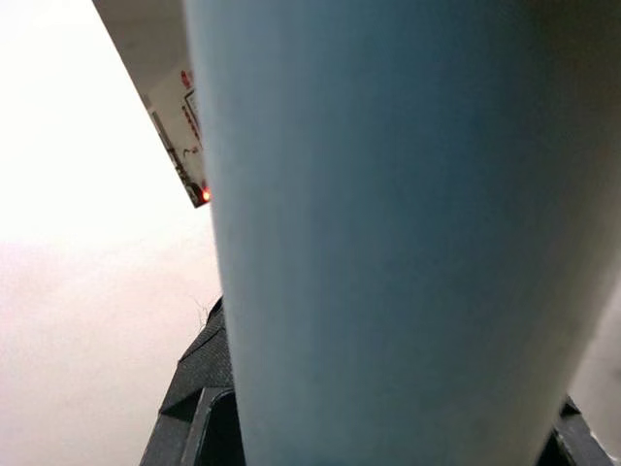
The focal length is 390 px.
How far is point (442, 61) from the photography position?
4.0 centimetres

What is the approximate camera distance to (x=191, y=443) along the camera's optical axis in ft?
0.193

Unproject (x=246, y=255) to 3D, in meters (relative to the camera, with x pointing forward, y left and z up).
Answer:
(0.054, 0.008, -0.004)

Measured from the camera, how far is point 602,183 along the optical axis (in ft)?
0.157

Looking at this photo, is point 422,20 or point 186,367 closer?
point 422,20

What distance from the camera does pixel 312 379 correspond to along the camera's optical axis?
0.055 metres

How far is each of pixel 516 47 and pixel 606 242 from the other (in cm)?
3.0

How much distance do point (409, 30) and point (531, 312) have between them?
0.127 feet

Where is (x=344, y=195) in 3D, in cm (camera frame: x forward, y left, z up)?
(4.4, -0.4, 0.4)

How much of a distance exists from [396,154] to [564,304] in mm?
33

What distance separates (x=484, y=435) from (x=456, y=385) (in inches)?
0.50

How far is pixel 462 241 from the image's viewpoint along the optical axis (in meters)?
0.045

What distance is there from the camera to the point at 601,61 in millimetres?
41

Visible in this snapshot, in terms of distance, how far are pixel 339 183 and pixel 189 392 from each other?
0.148 feet

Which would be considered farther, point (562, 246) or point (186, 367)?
point (186, 367)

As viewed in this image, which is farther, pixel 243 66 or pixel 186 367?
pixel 186 367

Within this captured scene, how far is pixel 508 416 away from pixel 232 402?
0.142ft

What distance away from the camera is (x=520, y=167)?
0.143ft

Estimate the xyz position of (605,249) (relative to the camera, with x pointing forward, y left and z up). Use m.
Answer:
(0.053, -0.040, -0.003)

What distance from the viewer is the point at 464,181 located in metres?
0.043

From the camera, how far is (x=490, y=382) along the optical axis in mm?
55
